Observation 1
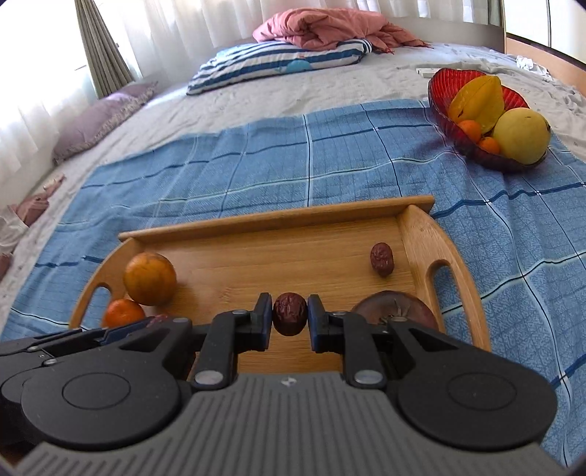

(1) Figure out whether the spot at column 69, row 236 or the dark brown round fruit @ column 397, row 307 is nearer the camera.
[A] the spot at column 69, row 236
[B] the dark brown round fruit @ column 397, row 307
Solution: [B]
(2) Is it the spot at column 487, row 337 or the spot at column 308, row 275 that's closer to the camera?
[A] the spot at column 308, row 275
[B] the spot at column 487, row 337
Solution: [B]
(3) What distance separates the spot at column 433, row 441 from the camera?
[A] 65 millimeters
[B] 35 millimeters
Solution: [B]
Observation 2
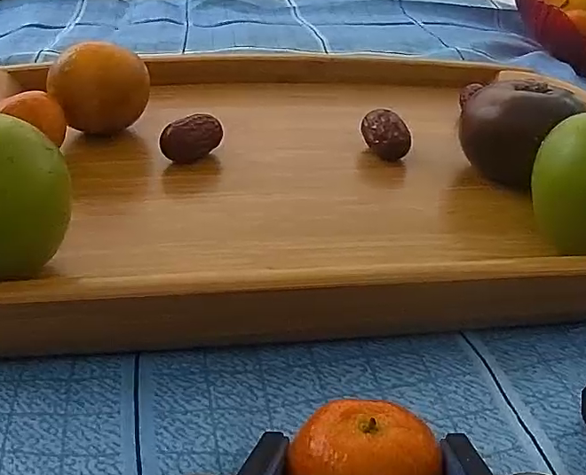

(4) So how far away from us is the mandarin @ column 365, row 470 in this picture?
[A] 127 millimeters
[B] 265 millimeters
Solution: [A]
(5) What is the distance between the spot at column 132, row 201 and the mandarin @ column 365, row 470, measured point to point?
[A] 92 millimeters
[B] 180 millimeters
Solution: [B]
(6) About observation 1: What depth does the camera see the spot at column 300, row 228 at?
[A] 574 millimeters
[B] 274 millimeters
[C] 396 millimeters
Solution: [B]
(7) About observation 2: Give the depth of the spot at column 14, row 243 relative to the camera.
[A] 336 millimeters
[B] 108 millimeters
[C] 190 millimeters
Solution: [C]
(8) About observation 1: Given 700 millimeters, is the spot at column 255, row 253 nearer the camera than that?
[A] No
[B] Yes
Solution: [B]
